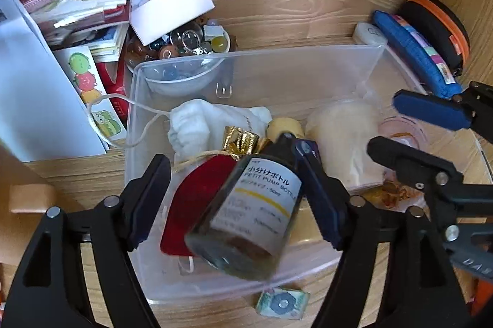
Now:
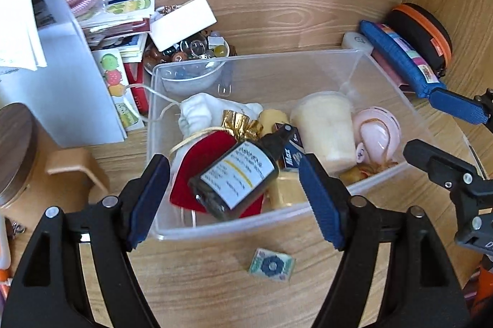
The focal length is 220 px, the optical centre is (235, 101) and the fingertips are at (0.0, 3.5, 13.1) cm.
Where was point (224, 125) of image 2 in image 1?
[226, 147]
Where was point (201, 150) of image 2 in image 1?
[199, 183]
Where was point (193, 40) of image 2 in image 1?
[186, 30]
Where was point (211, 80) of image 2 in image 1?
[207, 79]
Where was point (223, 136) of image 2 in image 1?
[226, 162]
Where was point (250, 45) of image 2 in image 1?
[253, 35]
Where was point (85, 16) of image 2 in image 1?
[48, 6]
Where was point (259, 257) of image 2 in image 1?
[268, 295]
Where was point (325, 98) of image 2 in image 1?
[349, 108]
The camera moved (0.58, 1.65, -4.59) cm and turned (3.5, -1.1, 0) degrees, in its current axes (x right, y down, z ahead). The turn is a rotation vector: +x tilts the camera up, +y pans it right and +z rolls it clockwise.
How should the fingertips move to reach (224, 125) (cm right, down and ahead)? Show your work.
Match in image 1: (226, 147)
Lens distortion: small
Corrected for the turn = (226, 147) rotated by (-3.5, 1.1, 0) degrees = (230, 161)
Parallax in y = 161 - 125 = 36 px
Pixels from centre = 161 - 101 = 60 px
Depth = (focal length · move down - pixels from centre · move ahead) / parallax = (220 · 1.65 - 60 · (-4.59)) / 36 = (363 - (-275.4)) / 36 = 638.4 / 36 = 17.7 cm
Right of the camera = (x - centre x) · depth / focal length = (224 - 235) · 17.7 / 220 = -0.9 cm
Down from the camera = (y - centre y) · depth / focal length = (125 - 101) · 17.7 / 220 = 1.9 cm
Offset = (right, down, depth) - fingertips = (-0.9, 1.9, 17.7) - (0.0, 3.5, 13.1) = (-0.9, -1.6, 4.6) cm
Would closing now pinch that exact spot? no
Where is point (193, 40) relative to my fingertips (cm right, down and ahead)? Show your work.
Match in image 1: (186, 30)
Lens distortion: small
Corrected for the turn = (186, 30) rotated by (-3.5, 1.1, 0) degrees = (191, 45)
Parallax in y = 45 - 40 = 5 px, too small to triangulate
Depth by eye ≈ 24.1 cm
Right of the camera ≈ -4.7 cm
Down from the camera ≈ -6.9 cm
Offset = (right, down, depth) - fingertips = (-4.7, -6.9, 24.1) - (0.0, 3.5, 13.1) = (-4.7, -10.4, 11.0) cm
Would closing now pinch that exact spot? no
